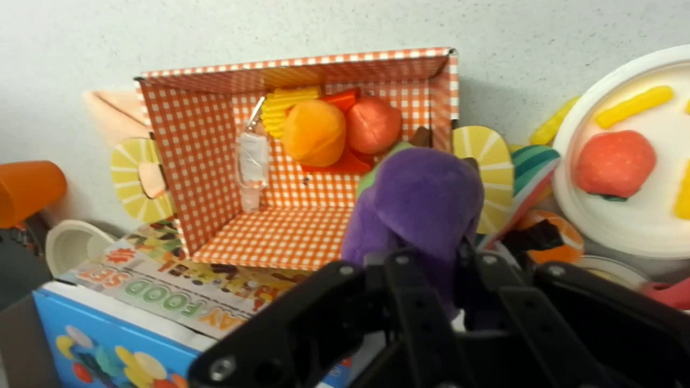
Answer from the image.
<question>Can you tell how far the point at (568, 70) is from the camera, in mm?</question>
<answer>roughly 329 mm</answer>
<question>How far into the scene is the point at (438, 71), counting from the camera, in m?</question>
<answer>roughly 0.307 m</answer>
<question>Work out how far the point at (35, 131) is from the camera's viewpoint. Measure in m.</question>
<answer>roughly 0.528 m</answer>
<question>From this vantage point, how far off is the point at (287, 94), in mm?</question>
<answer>roughly 380 mm</answer>
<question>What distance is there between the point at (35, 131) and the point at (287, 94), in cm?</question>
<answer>roughly 38.7 cm</answer>
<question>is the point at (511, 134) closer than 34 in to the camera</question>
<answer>yes</answer>
